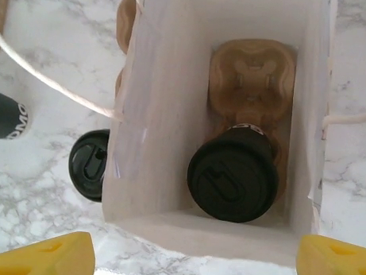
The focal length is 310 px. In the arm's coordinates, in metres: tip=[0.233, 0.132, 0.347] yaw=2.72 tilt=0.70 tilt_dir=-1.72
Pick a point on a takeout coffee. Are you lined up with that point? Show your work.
Takeout coffee: pixel (233, 173)
Where the gripper would land if it went straight down: (248, 219)
Offset right in the picture ≈ -0.010 m
Offset up in the picture ≈ 0.043 m
Picture right, in the arm's axes = (cos(yaw), sin(yaw)) = (cos(2.72), sin(2.72)) = (-0.912, 0.409)
Picture up, in the arm's axes = (-sin(yaw), cos(yaw)) = (-0.409, -0.912)
Move = offset right · picture right + offset up · picture up = -0.010 · (-0.912, 0.409) + 0.043 · (-0.409, -0.912) = (-0.008, -0.043) m
Goal = tip + move = (0.233, 0.132) + (-0.008, -0.043) = (0.225, 0.089) m
Length of the move = √((-0.008)² + (-0.043)²) = 0.044 m
Lined up (within 0.02 m)? 0.044 ≥ 0.02, so no
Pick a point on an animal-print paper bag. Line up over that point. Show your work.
Animal-print paper bag: pixel (178, 38)
Where the gripper would land if it went straight down: (248, 219)
Offset right in the picture ≈ -0.051 m
Offset up in the picture ≈ 0.157 m
Picture right, in the arm's axes = (cos(yaw), sin(yaw)) = (cos(2.72), sin(2.72)) = (-0.912, 0.409)
Picture up, in the arm's axes = (-sin(yaw), cos(yaw)) = (-0.409, -0.912)
Move = offset right · picture right + offset up · picture up = -0.051 · (-0.912, 0.409) + 0.157 · (-0.409, -0.912) = (-0.018, -0.164) m
Goal = tip + move = (0.233, 0.132) + (-0.018, -0.164) = (0.215, -0.032) m
Length of the move = √((-0.018)² + (-0.164)²) = 0.165 m
Lined up to begin with (within 0.02 m)? 0.165 ≥ 0.02, so no
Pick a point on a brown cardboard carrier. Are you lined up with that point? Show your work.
Brown cardboard carrier: pixel (251, 78)
Where the gripper would land if it went straight down: (248, 219)
Offset right in the picture ≈ 0.004 m
Offset up in the picture ≈ 0.179 m
Picture right, in the arm's axes = (cos(yaw), sin(yaw)) = (cos(2.72), sin(2.72)) = (-0.912, 0.409)
Picture up, in the arm's axes = (-sin(yaw), cos(yaw)) = (-0.409, -0.912)
Move = offset right · picture right + offset up · picture up = 0.004 · (-0.912, 0.409) + 0.179 · (-0.409, -0.912) = (-0.077, -0.162) m
Goal = tip + move = (0.233, 0.132) + (-0.077, -0.162) = (0.156, -0.030) m
Length of the move = √((-0.077)² + (-0.162)²) = 0.179 m
Lined up (within 0.02 m)? 0.179 ≥ 0.02, so no
